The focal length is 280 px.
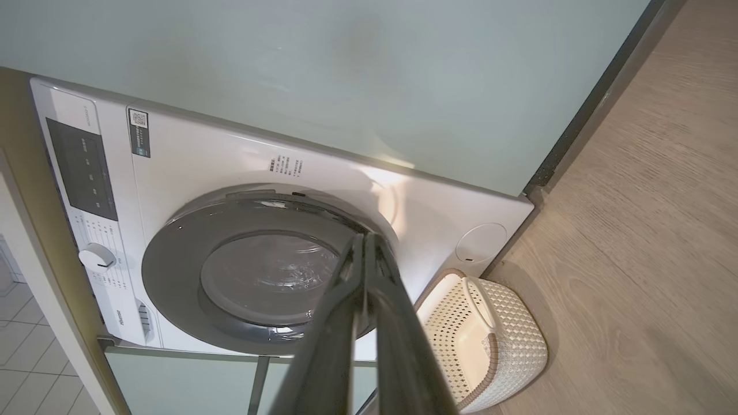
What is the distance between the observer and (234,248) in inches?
20.15

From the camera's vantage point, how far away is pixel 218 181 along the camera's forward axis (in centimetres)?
42.2

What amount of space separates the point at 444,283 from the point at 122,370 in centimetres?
80.9

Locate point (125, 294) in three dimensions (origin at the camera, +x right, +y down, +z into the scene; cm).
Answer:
(-47.5, 17.2, 54.0)

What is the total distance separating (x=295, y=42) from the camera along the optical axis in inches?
13.30

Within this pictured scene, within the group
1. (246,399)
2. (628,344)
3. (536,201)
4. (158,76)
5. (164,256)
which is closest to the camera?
(158,76)

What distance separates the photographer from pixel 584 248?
46.7 cm

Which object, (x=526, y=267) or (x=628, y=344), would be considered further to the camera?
(x=526, y=267)

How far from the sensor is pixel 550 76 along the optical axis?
1.335 feet

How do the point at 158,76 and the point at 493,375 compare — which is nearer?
the point at 158,76

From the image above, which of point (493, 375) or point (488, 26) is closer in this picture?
point (488, 26)

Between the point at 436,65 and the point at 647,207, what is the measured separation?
1.202ft

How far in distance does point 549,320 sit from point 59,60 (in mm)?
803

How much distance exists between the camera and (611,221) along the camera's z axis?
1.435ft

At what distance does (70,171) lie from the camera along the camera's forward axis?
0.40 metres

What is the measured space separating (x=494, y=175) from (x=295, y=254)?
0.39m

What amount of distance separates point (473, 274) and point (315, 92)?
0.51 metres

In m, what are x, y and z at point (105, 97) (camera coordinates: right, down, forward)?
(-0.329, -0.138, 0.341)

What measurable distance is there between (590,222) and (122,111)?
2.354ft

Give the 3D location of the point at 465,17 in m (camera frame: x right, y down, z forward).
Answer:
(0.124, -0.239, 0.349)

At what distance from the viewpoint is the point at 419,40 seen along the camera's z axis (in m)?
0.36

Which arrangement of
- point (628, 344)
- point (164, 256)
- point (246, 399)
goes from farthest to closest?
point (246, 399), point (164, 256), point (628, 344)

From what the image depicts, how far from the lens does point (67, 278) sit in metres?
0.50
